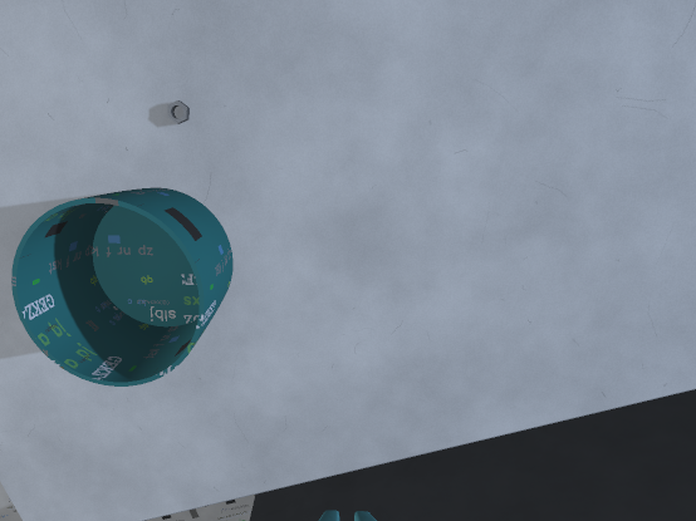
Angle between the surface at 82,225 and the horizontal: 88 deg
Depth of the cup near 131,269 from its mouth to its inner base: 6.5 cm
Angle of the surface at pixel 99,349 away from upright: 1 deg
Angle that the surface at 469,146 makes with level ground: 0 deg
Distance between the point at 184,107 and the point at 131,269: 9.1 cm
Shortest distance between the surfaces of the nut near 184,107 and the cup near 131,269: 3.3 cm
